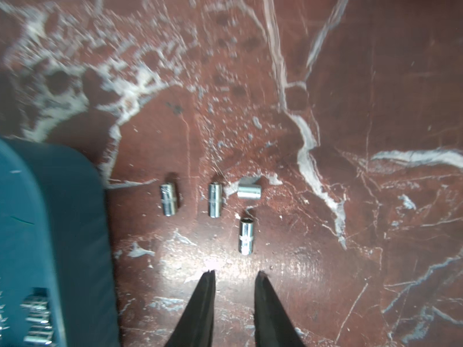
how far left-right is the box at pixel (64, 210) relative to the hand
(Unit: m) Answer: 0.108 m left
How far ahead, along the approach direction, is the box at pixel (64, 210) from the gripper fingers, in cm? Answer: about 3.7 cm
